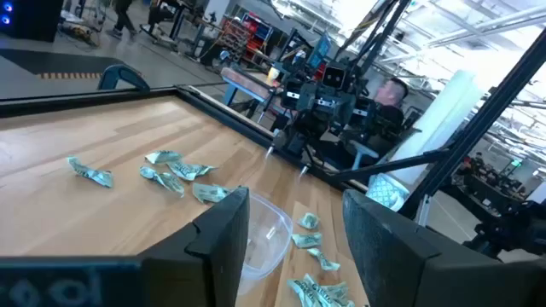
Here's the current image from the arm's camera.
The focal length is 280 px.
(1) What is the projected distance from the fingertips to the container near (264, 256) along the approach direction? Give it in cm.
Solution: 20.1 centimeters more.
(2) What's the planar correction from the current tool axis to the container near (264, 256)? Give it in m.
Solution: It's 0.024 meters left and 0.193 meters down.
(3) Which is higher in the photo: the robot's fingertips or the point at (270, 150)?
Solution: In the photo, the point at (270, 150) appears higher than the robot's fingertips.
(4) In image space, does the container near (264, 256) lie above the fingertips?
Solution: No.
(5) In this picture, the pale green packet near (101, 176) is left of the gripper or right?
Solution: Going by the photo, left.
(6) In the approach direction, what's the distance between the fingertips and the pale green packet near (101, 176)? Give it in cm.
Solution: Roughly 21.7 centimeters.
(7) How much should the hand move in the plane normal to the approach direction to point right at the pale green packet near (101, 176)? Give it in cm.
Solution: Shift 22.9 centimeters left and 8.5 centimeters down.
